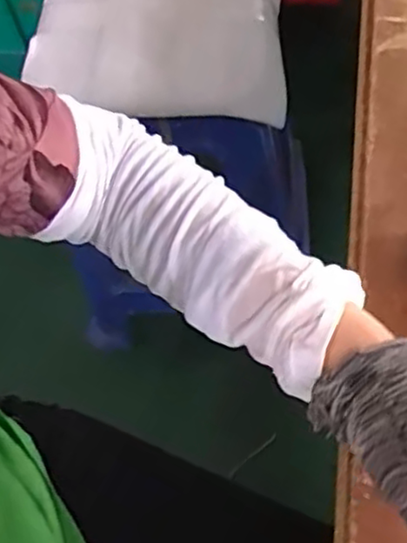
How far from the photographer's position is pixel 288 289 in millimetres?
337

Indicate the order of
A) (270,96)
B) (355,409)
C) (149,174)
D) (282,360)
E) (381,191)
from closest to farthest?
(355,409), (282,360), (149,174), (381,191), (270,96)

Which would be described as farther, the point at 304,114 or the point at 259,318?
the point at 304,114

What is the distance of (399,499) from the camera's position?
268mm

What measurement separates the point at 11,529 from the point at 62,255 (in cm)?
81.4

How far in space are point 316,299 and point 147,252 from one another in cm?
11.5

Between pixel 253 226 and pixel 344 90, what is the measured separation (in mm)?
1145

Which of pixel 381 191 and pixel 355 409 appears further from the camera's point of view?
pixel 381 191

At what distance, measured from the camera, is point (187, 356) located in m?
1.22

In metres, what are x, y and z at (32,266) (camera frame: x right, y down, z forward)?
(-0.301, -0.009, 1.245)

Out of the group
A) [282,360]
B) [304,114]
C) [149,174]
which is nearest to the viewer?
[282,360]

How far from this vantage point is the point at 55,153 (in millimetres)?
361

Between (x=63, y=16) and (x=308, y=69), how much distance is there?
719mm

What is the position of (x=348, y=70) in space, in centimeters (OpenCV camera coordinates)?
(31.4, -43.4, 146.3)

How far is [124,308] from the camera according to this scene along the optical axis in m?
1.16

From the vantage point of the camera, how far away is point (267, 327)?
34.5 centimetres

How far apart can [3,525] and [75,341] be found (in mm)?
779

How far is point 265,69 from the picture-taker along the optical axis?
0.83 m

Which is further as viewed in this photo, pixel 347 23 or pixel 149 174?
pixel 347 23

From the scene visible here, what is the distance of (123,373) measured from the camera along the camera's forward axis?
1.22m

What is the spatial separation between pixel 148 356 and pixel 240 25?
1.973 ft

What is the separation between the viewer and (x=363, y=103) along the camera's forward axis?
55.7 cm

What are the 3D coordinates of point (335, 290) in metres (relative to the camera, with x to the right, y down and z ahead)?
(0.065, 0.009, 0.335)
